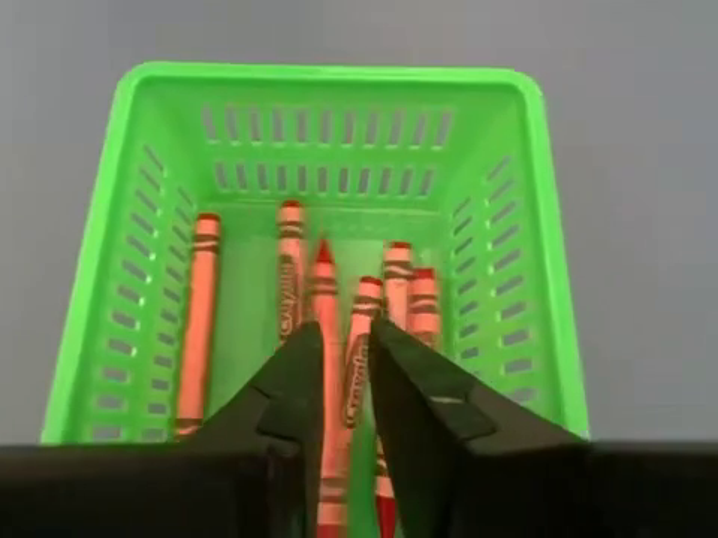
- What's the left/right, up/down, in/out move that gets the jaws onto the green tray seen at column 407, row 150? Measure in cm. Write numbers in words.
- two centimetres to the right; four centimetres up; six centimetres forward
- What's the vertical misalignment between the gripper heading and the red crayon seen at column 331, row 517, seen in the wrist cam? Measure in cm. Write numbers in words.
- six centimetres down
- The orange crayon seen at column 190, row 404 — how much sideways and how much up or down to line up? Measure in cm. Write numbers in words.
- four centimetres to the left; four centimetres down
